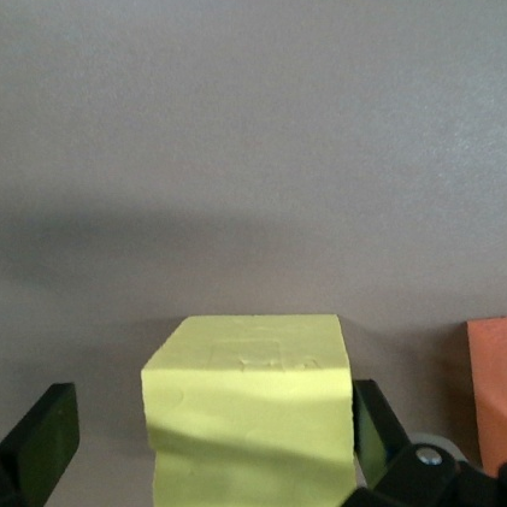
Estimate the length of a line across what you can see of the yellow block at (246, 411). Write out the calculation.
Real span: about 6.1 cm
Edges: (146, 412), (351, 410)
Span in the image = sqrt((351 - 146)^2 + (412 - 410)^2) = 205 px
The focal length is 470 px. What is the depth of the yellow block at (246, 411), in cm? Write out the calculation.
Distance = focal length * real span / span in the image = 470 * 6.1 / 205 = 14.0 cm
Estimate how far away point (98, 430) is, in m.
0.206
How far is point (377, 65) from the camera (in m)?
0.182
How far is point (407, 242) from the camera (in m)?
0.185
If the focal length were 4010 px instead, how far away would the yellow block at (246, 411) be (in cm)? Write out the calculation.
Distance = focal length * real span / span in the image = 4010 * 6.1 / 205 = 119.3 cm
